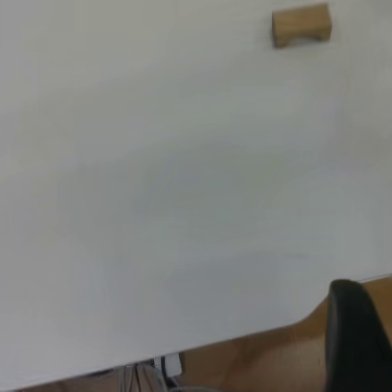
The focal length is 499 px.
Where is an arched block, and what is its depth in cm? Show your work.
Pixel: (302, 24)
Edge pixels: (272, 30), (331, 21)
Size in the image = sqrt((331 - 272)^2 + (30 - 21)^2) = 60 px
Real size ≈ 6.4 cm
Depth = focal length * real size / size in the image = 499 * 6.4 / 60 = 53.2 cm
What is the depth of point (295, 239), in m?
0.504
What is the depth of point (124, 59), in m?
0.589
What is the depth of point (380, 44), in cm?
57.1
